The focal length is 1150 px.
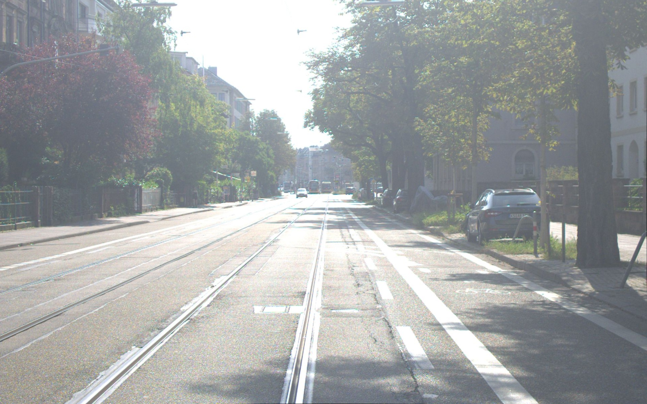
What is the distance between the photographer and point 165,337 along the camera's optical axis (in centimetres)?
1268

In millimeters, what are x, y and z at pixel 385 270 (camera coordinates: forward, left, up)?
(23292, -1293, -1450)

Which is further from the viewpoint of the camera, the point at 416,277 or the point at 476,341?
the point at 416,277

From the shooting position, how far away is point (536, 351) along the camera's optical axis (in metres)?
11.7

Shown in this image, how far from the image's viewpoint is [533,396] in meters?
9.15

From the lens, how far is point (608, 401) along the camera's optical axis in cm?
894

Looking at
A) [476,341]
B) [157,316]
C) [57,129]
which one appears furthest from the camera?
[57,129]

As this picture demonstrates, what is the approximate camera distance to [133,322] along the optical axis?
1402cm

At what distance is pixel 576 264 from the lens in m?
23.0

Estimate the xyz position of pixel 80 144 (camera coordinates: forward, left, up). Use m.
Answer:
(52.38, 10.96, 2.43)

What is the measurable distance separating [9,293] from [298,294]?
4.58 metres

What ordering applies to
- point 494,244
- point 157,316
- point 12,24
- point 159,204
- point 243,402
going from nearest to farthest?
point 243,402 < point 157,316 < point 494,244 < point 12,24 < point 159,204

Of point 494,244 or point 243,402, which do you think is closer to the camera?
point 243,402

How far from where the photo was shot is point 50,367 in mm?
10228

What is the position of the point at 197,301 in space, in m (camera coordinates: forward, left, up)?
(16.68, 1.79, -1.49)

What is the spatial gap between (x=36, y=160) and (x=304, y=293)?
47.9 metres

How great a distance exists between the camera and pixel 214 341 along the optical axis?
12151 mm

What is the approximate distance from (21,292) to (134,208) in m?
46.1

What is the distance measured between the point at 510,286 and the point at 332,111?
6066 cm

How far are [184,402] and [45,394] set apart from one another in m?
1.21

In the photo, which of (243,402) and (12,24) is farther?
(12,24)

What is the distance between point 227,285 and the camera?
1978cm

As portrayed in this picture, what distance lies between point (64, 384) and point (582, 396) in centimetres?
419
